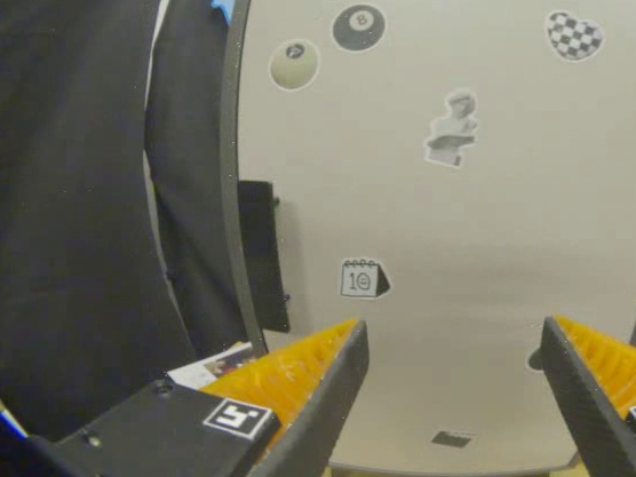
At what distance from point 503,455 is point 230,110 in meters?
0.532

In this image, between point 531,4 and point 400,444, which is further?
point 400,444

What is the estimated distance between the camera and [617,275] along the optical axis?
0.775ft

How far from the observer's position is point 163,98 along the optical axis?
3.956 ft

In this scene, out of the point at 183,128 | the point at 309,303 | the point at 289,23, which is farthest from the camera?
the point at 183,128

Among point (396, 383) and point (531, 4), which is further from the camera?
point (396, 383)

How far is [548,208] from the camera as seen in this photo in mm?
244

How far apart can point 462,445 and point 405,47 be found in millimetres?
482

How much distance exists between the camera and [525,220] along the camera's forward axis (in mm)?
254

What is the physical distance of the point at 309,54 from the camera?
0.277m

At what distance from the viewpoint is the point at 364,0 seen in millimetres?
246

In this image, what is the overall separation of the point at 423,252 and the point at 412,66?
0.169 metres

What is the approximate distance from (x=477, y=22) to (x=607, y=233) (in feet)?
0.727

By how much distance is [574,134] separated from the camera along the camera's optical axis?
0.217 metres

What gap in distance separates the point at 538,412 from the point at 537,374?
0.069 m

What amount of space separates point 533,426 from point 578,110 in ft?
1.240

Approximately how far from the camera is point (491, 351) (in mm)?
303

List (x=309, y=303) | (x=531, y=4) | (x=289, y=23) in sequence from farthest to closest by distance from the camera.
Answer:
(x=309, y=303)
(x=289, y=23)
(x=531, y=4)

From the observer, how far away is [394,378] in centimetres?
35.0

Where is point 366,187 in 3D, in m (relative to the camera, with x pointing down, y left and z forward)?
(-0.047, -0.038, 0.293)

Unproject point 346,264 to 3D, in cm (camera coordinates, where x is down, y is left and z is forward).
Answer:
(2.6, -2.3, 32.3)

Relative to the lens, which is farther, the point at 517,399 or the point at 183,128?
the point at 183,128

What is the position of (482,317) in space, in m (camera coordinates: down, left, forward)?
(0.082, -0.135, 0.294)
